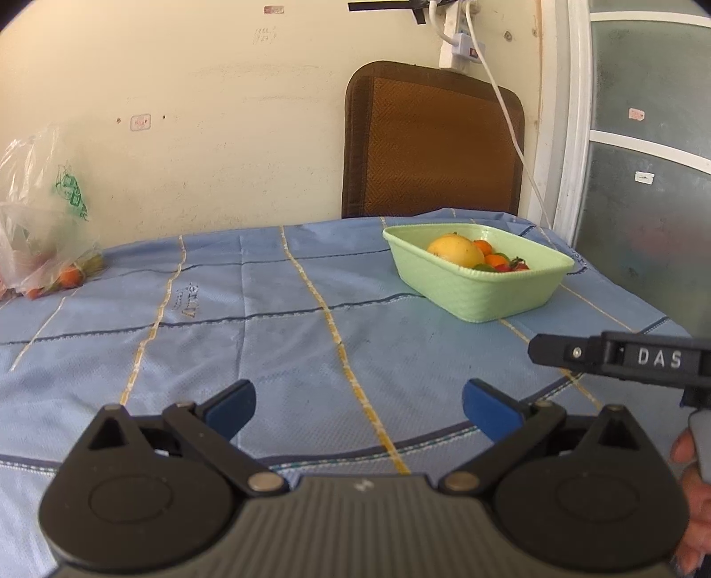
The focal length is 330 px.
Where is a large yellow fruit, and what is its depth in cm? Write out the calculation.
Location: (456, 250)
Edge pixels: (434, 239), (483, 261)
Apparent size = √((483 - 434)² + (261 - 239)²) = 54 px
Real size ≈ 5.3 cm
Depth = focal length · real size / apparent size = 330 · 5.3 / 54 = 32.4 cm
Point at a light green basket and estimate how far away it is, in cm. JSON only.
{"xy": [489, 303], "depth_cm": 27.3}
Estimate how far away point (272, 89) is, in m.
0.41
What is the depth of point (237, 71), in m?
0.38
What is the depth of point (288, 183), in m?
0.49
